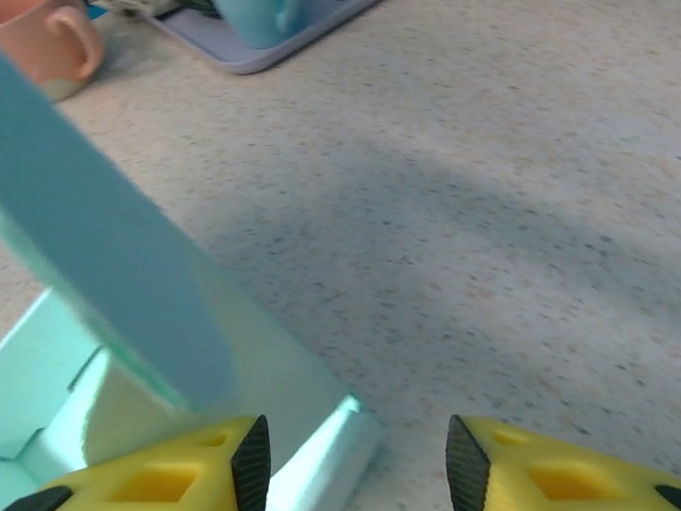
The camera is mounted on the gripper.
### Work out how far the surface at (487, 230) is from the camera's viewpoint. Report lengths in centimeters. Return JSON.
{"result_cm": 23.6}

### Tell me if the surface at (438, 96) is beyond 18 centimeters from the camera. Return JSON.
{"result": true}

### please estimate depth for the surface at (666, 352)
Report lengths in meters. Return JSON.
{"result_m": 0.179}

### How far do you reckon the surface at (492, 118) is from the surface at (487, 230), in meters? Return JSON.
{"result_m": 0.092}

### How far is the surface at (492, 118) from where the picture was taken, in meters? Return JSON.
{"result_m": 0.288}

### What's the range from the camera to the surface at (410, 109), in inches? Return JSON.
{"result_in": 12.3}

